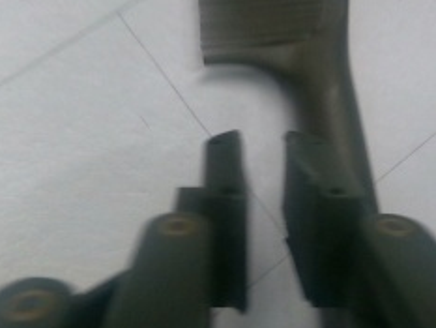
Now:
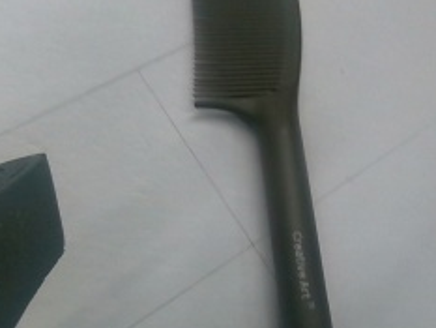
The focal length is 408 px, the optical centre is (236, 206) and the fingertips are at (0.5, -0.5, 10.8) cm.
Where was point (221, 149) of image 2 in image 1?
[242, 118]
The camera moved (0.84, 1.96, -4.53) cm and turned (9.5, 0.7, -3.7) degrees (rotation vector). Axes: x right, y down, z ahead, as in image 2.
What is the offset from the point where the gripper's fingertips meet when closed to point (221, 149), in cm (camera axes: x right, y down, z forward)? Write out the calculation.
Match in image 1: (242, 118)
Lens distortion: small
With the camera's turn undone = (242, 118) rotated by (-9.5, -0.7, 3.7) degrees = (240, 187)
Disparity in y = 187 - 149 = 38 px
Pixels from centre = 187 - 206 = -19 px
Depth = (focal length × move down - pixels from centre × move ahead) / disparity = (408 × 1.96 - (-19) × (-4.53)) / 38 = (799.68 - 86.07) / 38 = 713.61 / 38 = 18.8 cm
Right of the camera = (x - centre x) × depth / focal length = (221 - 236) × 18.8 / 408 = -0.7 cm
Down from the camera = (y - centre y) × depth / focal length = (149 - 206) × 18.8 / 408 = -2.6 cm
From the fingertips = (right, down, depth) - fingertips = (-0.7, -2.6, 18.8) - (0.5, -0.5, 10.8) = (-1.2, -2.1, 8.0) cm
If I closed now, would that point be between the fingertips? no
